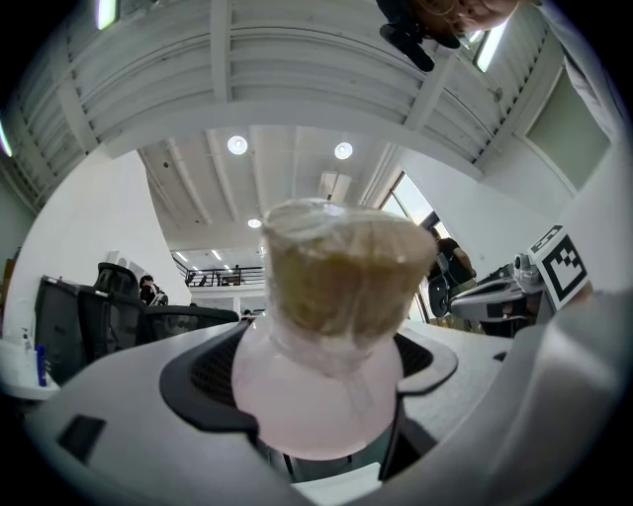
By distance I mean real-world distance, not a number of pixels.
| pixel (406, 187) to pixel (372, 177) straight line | 1.20 m |
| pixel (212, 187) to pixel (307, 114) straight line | 5.45 m |
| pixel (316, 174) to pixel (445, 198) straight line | 4.25 m |
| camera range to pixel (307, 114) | 0.99 m |
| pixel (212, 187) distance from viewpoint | 4.69 m |
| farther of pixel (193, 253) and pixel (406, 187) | pixel (193, 253) |
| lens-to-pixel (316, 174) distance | 5.21 m |
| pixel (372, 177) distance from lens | 4.61 m |
